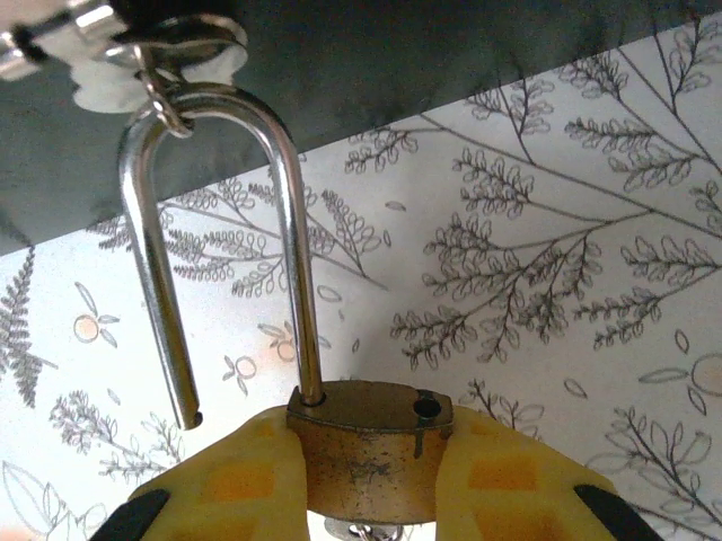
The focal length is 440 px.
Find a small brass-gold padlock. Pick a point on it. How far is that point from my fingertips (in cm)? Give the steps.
Where the fingertips would meet: pixel (369, 437), depth ≈ 9.3 cm
Small brass-gold padlock: pixel (375, 438), depth ≈ 7.8 cm
Ahead = object depth - fingertip depth = 7.8 - 9.3 = -1.5 cm
Right of the fingertips ≈ 0.1 cm
Down from the fingertips ≈ -0.6 cm
Total distance = √(ahead² + right² + down²) = √((-1.5)² + 0.1² + (-0.6)²) = 1.6 cm
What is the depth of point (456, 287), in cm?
10.4
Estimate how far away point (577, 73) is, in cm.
9.6
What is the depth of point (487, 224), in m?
0.102
